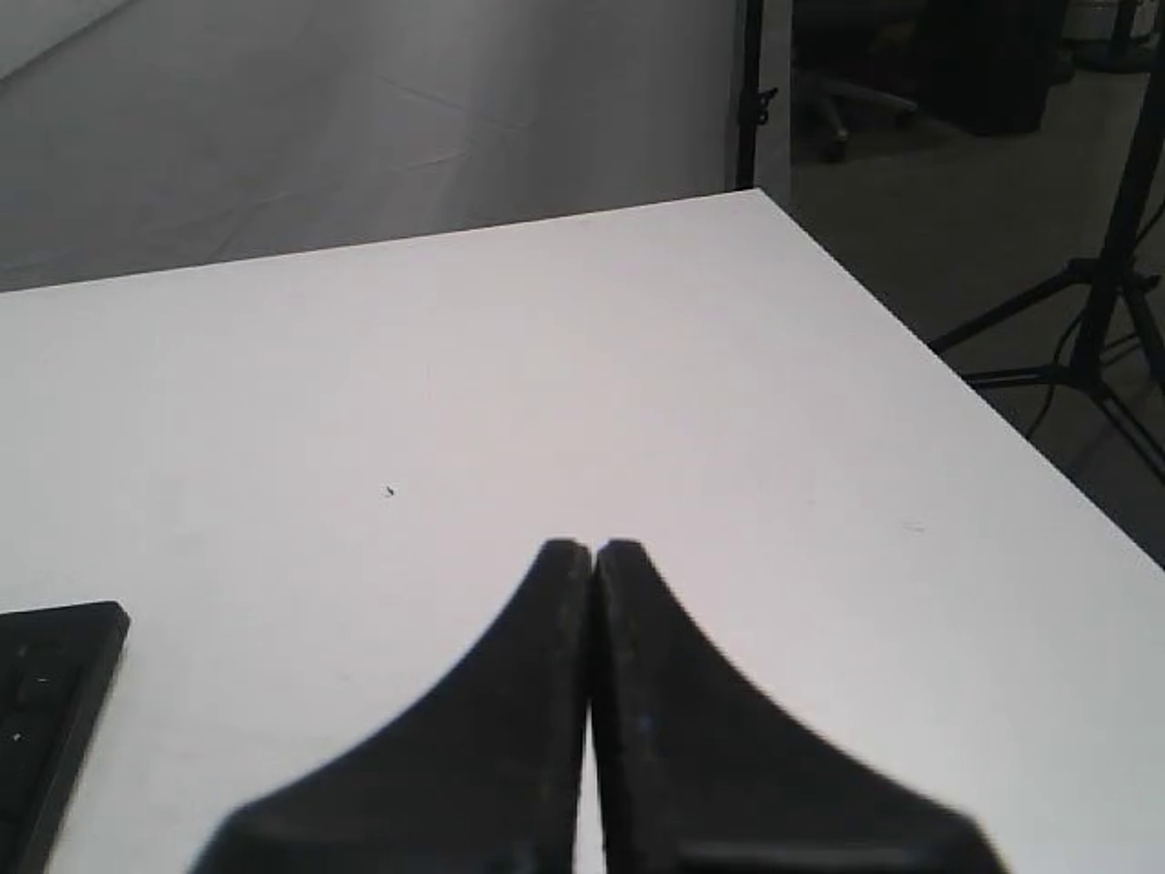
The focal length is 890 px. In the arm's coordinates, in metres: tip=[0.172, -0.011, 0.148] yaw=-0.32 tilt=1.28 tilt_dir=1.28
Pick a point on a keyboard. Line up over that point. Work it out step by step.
Keyboard: pixel (59, 654)
Spot straight below the gripper: below the image
Gap right in the image ~ -0.206 m
Gap up in the image ~ 0.137 m
Image right, in the arm's axes = (cos(yaw), sin(yaw)) = (cos(-0.32), sin(-0.32)) = (0.949, -0.315)
Image up, in the arm's axes = (-sin(yaw), cos(yaw)) = (0.315, 0.949)
Move = gap right * image right + gap up * image up = -0.206 * (0.949, -0.315) + 0.137 * (0.315, 0.949) = (-0.152, 0.195) m
New position = tip + move = (0.172, -0.011) + (-0.152, 0.195) = (0.020, 0.184) m
Distance to move = sqrt((-0.152)**2 + 0.195**2) = 0.247 m
Lined up before moving (within 0.02 m)? 0.247 >= 0.02, so no
